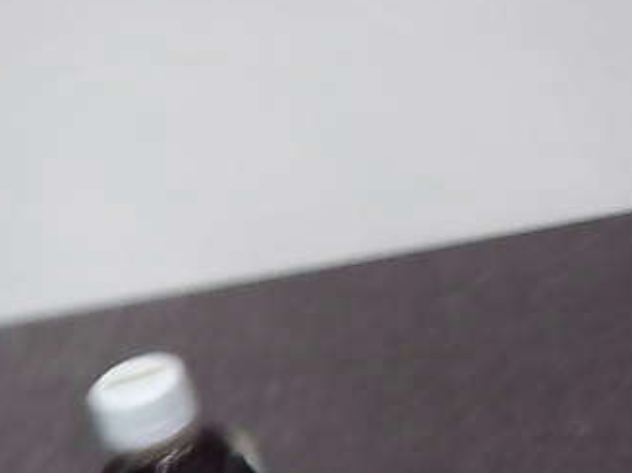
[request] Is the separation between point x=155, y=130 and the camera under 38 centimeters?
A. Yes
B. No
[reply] B. No
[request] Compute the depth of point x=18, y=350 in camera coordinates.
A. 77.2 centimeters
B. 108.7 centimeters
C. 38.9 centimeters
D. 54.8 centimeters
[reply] A. 77.2 centimeters
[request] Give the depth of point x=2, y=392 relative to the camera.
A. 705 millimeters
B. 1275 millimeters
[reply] A. 705 millimeters
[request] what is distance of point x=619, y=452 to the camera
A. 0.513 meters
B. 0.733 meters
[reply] A. 0.513 meters
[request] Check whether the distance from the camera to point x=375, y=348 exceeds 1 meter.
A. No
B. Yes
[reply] A. No
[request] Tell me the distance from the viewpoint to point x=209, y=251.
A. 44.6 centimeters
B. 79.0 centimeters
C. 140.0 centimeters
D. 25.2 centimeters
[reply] B. 79.0 centimeters
